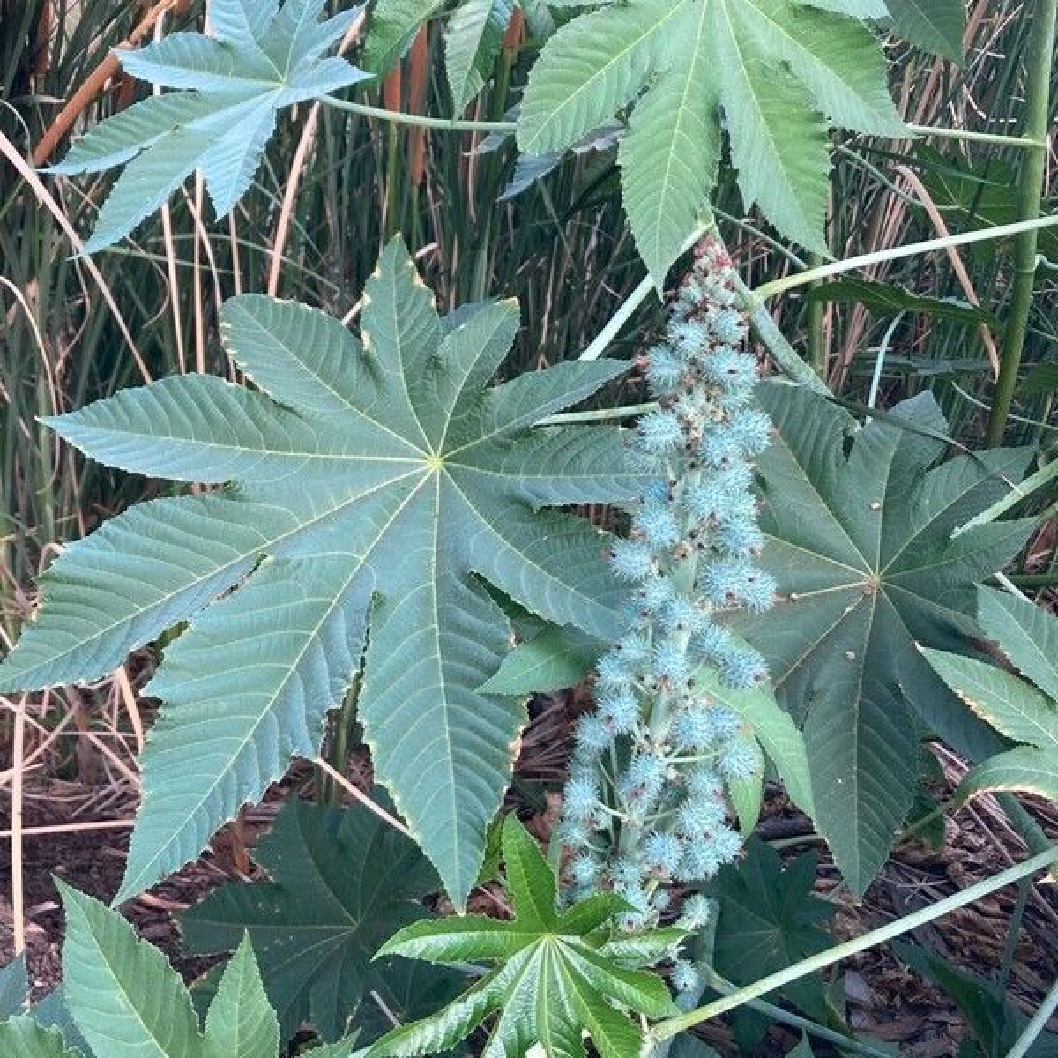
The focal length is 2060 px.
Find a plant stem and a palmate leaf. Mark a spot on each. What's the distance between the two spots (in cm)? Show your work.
Plant stem: pixel (418, 119), depth ≈ 126.5 cm
Palmate leaf: pixel (873, 600), depth ≈ 126.1 cm
Difference in the image plane ≈ 40.6 cm
Depth difference = 126.5 − 126.1 = 0.4 cm
Straight-line distance = √(difference in the image plane² + depth difference²) = √(40.6² + 0.4²) = 40.6 cm
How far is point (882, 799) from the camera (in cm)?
118.7
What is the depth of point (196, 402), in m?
1.158
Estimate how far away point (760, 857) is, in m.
1.448
